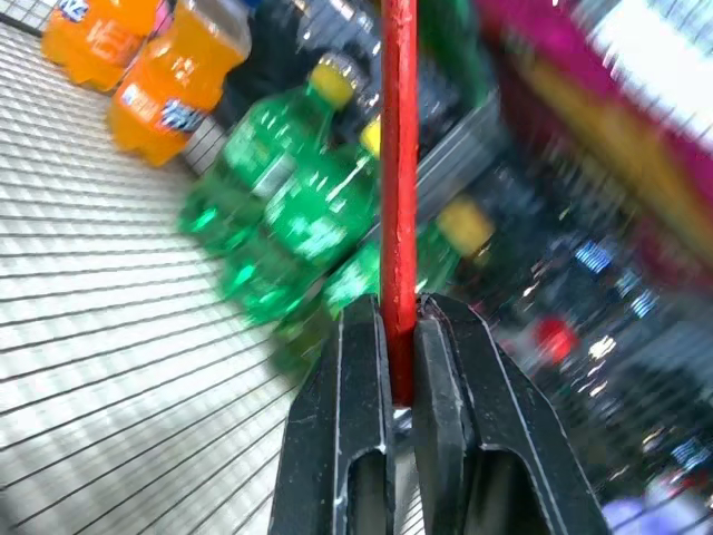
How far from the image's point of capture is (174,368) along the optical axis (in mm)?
239

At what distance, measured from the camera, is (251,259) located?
30.7 cm

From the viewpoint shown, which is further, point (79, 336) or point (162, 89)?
point (162, 89)

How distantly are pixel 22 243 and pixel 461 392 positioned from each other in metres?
0.25

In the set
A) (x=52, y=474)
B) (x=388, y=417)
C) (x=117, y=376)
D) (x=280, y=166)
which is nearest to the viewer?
(x=388, y=417)

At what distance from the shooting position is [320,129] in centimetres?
30.3

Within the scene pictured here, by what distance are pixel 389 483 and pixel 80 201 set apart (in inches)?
11.81

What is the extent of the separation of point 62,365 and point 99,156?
8.11 inches

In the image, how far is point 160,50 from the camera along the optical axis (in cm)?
31.9

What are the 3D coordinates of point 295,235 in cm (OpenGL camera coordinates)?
(-3.6, 2.0, -28.0)

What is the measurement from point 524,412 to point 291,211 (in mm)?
232

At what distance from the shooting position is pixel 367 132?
0.873 feet

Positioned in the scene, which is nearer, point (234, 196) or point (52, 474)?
point (52, 474)

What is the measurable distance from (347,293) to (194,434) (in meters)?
0.11

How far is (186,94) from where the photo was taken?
328mm

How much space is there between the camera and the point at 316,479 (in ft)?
0.18

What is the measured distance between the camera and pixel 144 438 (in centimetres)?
19.6

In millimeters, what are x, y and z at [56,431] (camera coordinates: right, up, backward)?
(-116, -65, -172)

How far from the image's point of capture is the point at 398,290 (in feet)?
0.26

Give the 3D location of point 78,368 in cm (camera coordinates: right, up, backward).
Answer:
(-12.4, -4.6, -19.9)

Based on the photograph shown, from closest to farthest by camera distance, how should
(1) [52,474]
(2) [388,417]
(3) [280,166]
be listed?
(2) [388,417], (1) [52,474], (3) [280,166]

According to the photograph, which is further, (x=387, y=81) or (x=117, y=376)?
(x=117, y=376)

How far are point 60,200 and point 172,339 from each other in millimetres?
115
